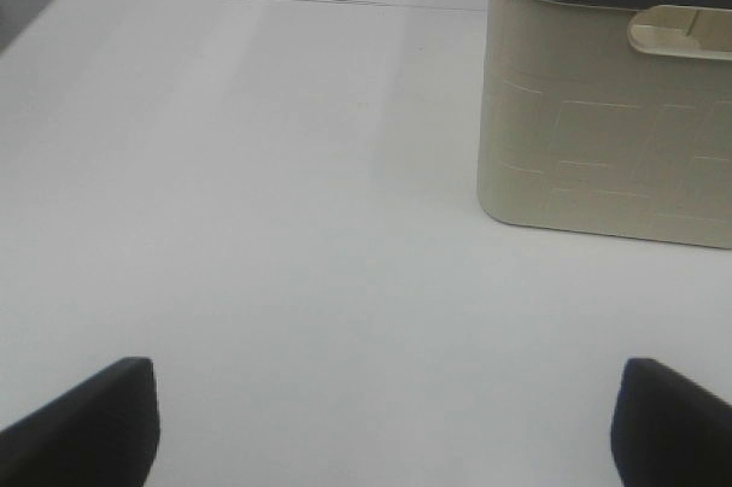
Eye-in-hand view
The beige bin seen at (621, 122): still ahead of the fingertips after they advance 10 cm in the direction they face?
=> yes
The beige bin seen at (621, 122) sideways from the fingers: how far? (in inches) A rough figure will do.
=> right: 6
